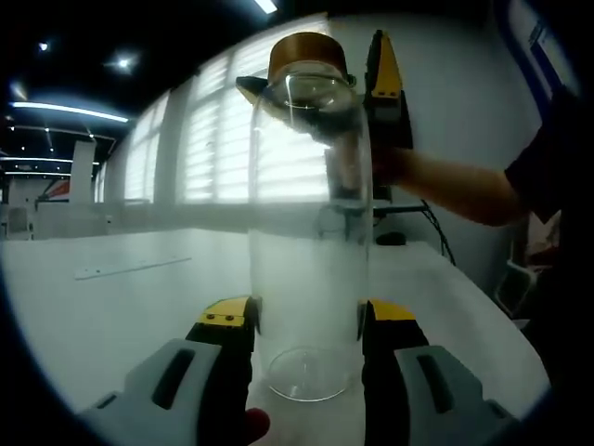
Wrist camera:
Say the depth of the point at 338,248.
The point at 338,248 sits about 8.1 cm away.

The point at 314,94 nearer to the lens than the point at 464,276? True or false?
True

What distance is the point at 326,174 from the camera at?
Roughly 8.0 cm.

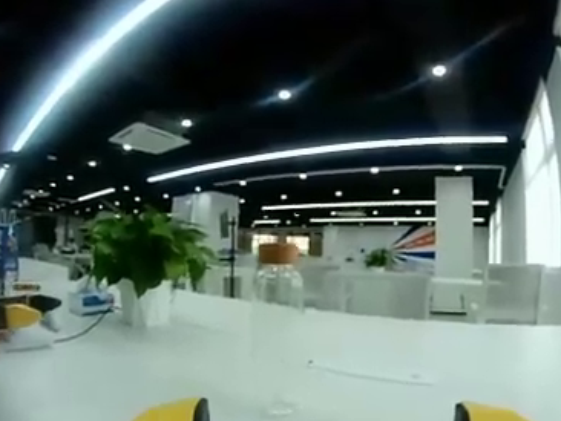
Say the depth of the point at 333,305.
The point at 333,305 sits about 123.5 cm away.

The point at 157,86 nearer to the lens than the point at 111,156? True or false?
True

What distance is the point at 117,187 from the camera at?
Roughly 568.6 cm.

